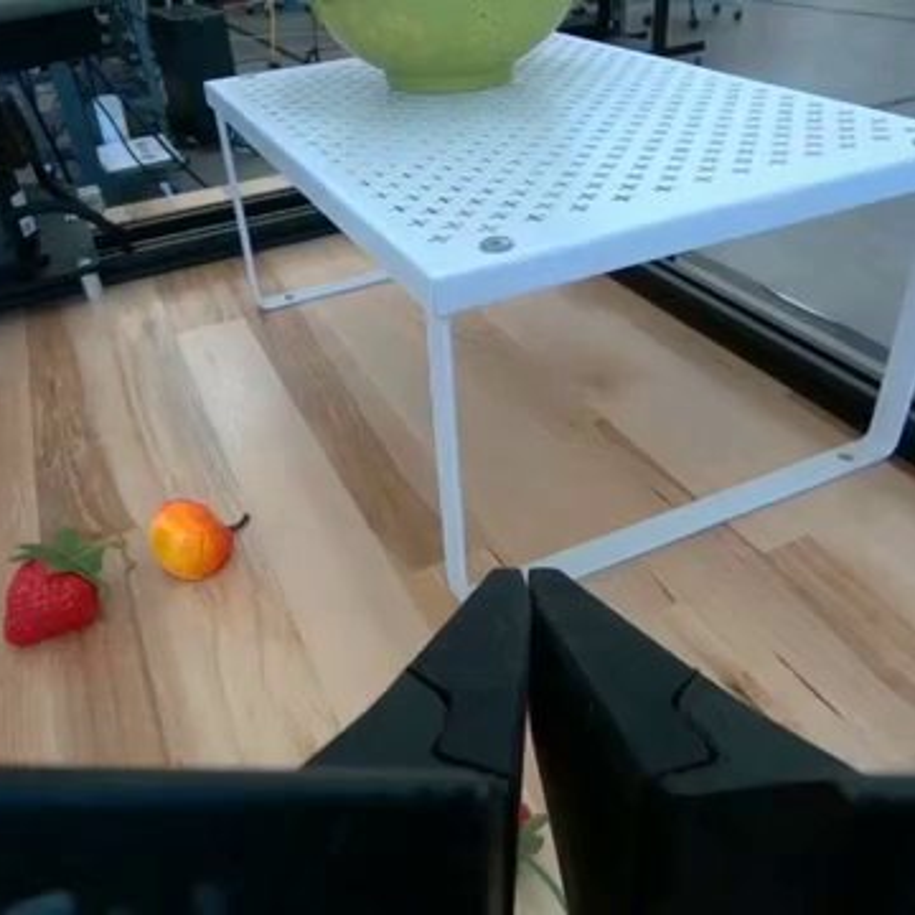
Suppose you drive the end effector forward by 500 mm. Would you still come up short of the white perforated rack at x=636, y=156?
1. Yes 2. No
2
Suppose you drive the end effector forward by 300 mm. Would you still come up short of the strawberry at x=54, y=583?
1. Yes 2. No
2
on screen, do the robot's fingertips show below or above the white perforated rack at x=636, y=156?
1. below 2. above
1
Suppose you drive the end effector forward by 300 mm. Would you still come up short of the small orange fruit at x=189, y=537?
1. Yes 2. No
2
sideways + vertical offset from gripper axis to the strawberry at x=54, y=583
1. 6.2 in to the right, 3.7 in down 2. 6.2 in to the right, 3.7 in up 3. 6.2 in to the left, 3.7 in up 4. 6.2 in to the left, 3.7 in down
4
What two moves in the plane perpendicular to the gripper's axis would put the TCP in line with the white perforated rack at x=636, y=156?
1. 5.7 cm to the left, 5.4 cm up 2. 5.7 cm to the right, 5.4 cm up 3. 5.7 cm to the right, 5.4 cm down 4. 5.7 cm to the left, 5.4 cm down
2
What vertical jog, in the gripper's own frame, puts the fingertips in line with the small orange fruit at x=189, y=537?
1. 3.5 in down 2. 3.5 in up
1
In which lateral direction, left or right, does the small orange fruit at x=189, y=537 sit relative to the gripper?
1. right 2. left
2
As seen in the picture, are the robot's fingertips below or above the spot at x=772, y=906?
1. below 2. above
2
